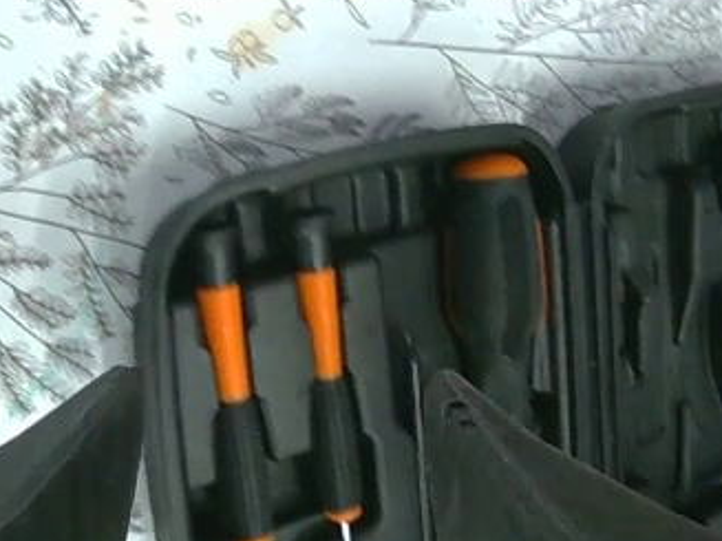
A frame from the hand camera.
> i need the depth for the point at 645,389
334 millimeters
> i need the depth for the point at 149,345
215 millimeters
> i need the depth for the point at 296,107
258 millimeters
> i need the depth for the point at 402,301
263 millimeters
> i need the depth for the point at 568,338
287 millimeters
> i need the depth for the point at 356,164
235 millimeters
